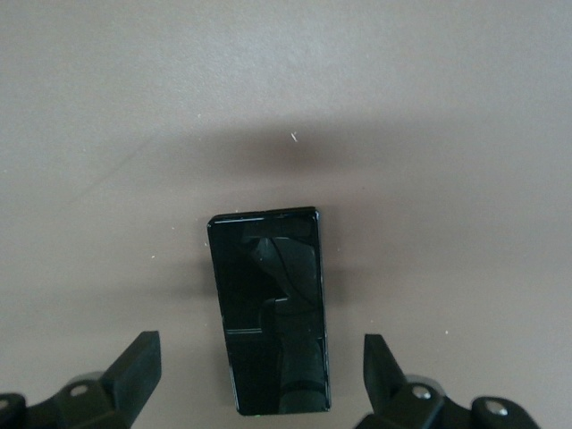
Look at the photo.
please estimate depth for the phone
9.2 in.

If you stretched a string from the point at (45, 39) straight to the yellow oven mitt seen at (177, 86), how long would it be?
No yellow oven mitt in this image.

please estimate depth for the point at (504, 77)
8.0 in.

